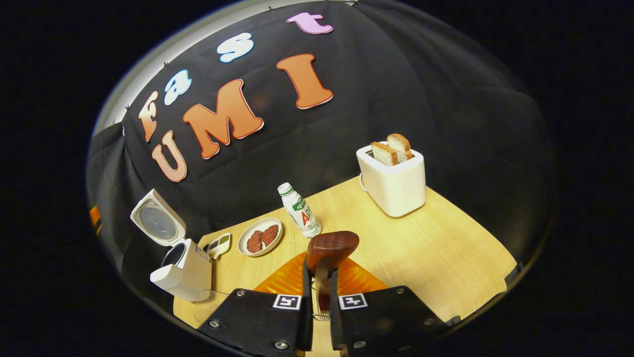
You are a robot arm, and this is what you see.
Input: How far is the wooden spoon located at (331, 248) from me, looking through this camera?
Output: Around 85mm
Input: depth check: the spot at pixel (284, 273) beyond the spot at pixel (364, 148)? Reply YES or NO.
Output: NO
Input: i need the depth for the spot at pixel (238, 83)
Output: Around 504mm
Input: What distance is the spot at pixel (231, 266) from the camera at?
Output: Around 436mm
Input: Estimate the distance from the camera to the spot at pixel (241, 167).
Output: Around 673mm
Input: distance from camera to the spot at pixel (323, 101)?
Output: Around 588mm
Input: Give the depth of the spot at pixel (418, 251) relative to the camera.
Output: Around 254mm
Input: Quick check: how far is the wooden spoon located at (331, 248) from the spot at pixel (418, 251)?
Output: Around 289mm
